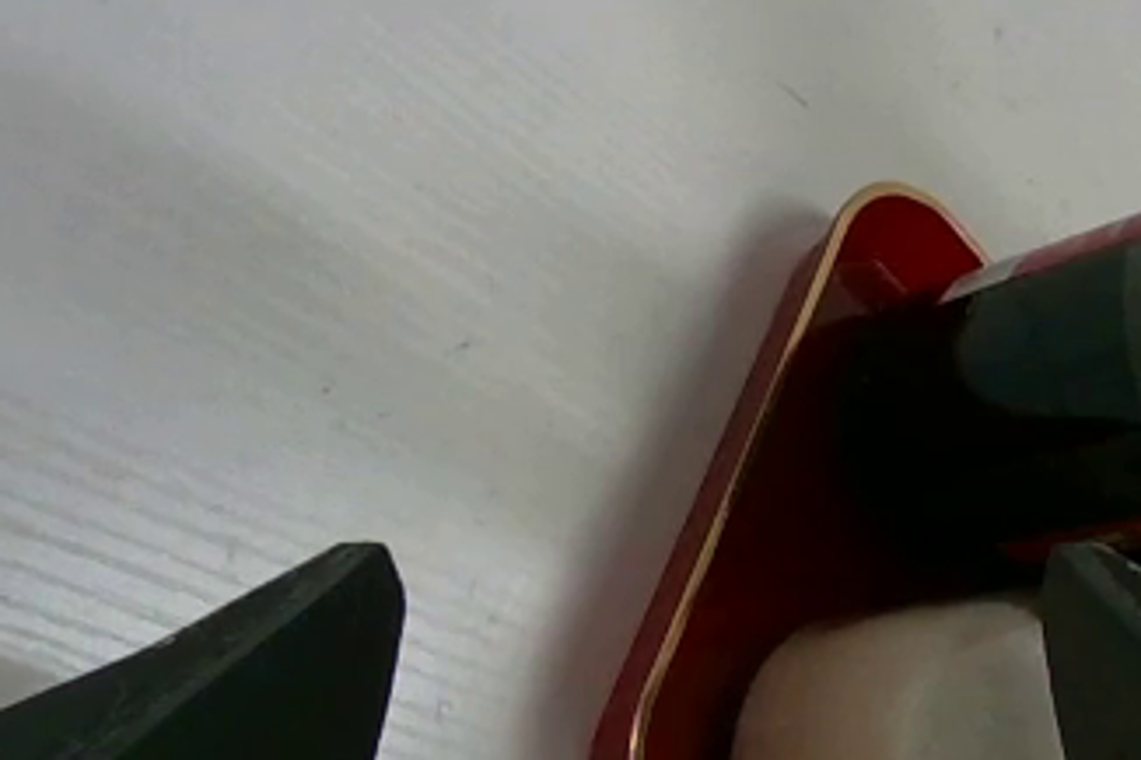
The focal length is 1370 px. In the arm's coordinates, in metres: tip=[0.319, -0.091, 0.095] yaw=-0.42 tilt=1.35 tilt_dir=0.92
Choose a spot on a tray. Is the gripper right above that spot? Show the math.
Tray: pixel (778, 551)
Where the gripper would land: (325, 677)
Gap right in the picture ≈ 0.089 m
Gap up in the picture ≈ 0.035 m
Picture right, in the arm's axes = (cos(yaw), sin(yaw)) = (cos(-0.42), sin(-0.42)) = (0.913, -0.408)
Picture up, in the arm's axes = (-sin(yaw), cos(yaw)) = (0.408, 0.913)
Move = gap right × picture right + gap up × picture up = 0.089 × (0.913, -0.408) + 0.035 × (0.408, 0.913) = (0.096, -0.004) m
Goal = tip + move = (0.319, -0.091) + (0.096, -0.004) = (0.415, -0.095) m
Length of the move = √(0.096² + (-0.004)²) = 0.096 m
Lined up (within 0.02 m)? 0.096 ≥ 0.02, so no
